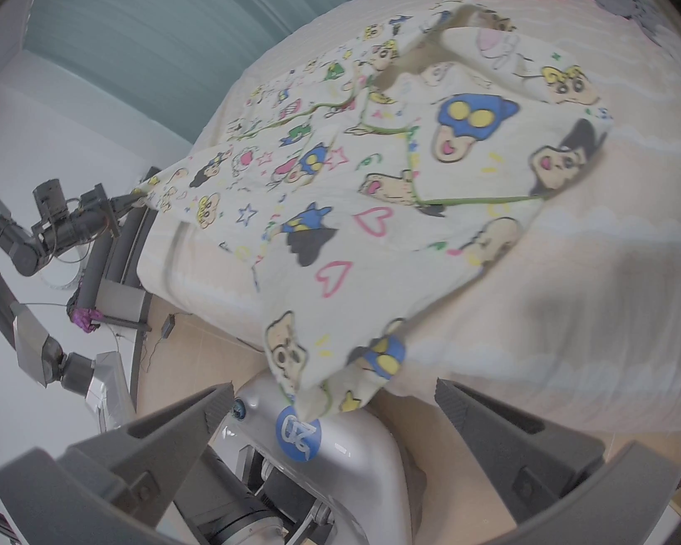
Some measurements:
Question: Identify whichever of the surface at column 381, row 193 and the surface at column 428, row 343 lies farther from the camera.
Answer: the surface at column 381, row 193

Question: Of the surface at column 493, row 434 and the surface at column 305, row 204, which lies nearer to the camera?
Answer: the surface at column 493, row 434

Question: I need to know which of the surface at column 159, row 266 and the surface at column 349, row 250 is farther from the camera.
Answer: the surface at column 159, row 266

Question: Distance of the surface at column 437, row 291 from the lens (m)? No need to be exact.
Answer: ~0.10 metres

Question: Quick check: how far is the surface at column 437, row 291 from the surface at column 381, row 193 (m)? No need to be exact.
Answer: ~0.08 metres

